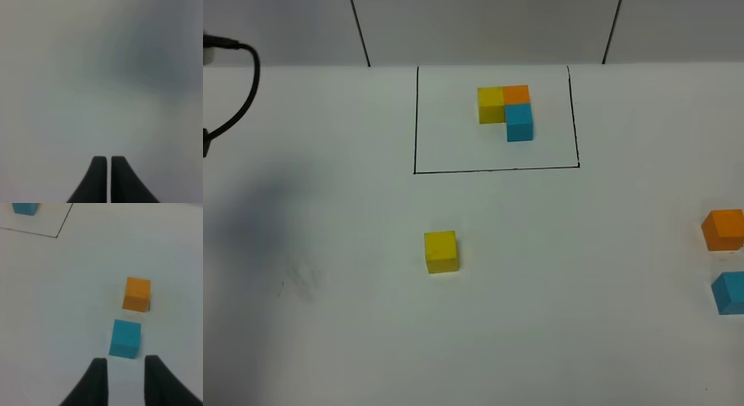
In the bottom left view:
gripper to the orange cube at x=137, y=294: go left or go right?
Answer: Right
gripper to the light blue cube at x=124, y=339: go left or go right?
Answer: Right
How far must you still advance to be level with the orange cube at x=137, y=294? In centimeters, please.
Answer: 28.3 centimeters
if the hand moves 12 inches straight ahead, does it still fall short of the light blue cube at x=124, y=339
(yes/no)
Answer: No
